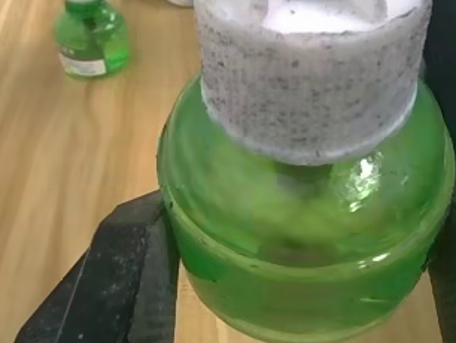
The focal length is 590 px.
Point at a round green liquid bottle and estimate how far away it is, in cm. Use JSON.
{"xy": [304, 254], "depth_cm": 7.3}
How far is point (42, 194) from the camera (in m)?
0.290
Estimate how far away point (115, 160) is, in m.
0.307
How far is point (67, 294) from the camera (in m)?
0.067
